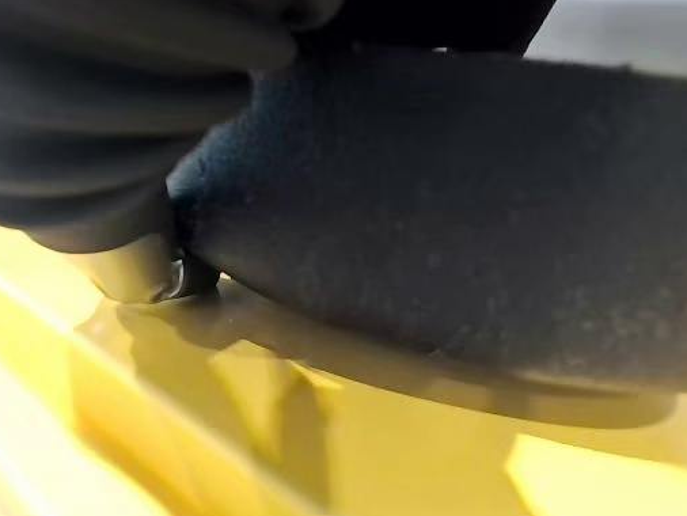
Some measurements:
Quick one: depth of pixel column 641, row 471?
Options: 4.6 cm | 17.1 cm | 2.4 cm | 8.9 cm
8.9 cm
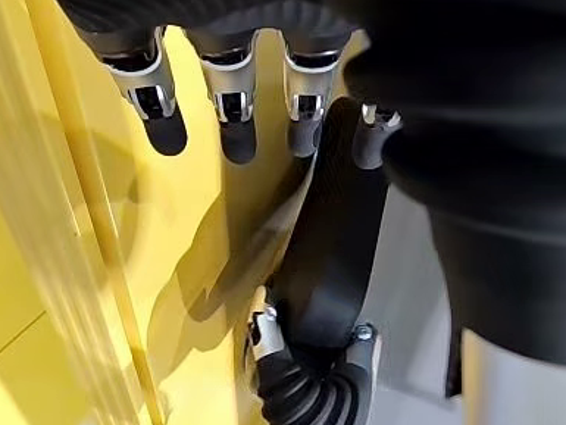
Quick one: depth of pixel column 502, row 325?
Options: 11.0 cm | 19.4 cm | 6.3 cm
6.3 cm
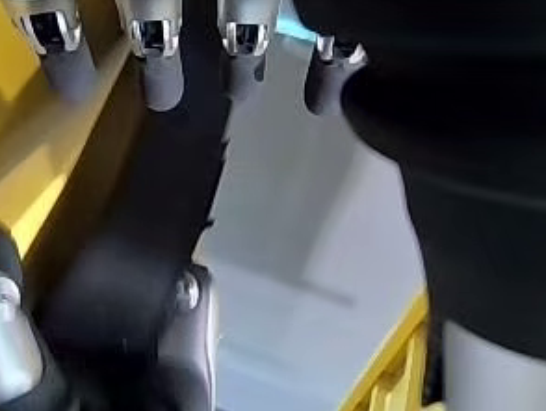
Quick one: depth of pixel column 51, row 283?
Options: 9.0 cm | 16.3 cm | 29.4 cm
16.3 cm
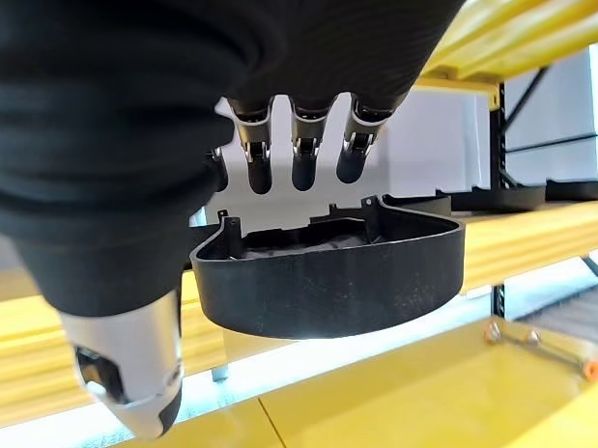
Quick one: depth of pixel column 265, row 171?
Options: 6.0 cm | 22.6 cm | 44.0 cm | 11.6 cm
22.6 cm
